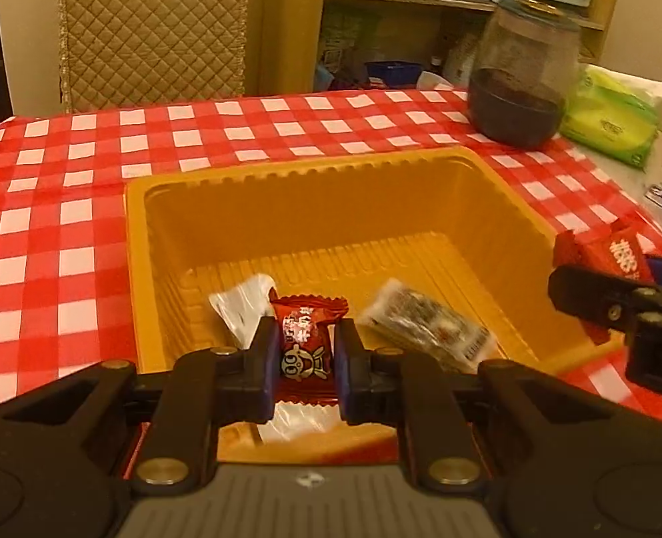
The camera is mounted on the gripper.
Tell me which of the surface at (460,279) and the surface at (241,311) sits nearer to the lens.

surface at (241,311)

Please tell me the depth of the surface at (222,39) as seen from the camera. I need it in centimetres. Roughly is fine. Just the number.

101

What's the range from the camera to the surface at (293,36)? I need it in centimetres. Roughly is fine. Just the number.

103

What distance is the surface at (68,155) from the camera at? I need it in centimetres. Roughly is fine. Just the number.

43

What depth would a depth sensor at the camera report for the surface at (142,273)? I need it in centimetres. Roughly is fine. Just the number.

25

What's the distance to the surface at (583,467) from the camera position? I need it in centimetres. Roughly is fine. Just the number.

6

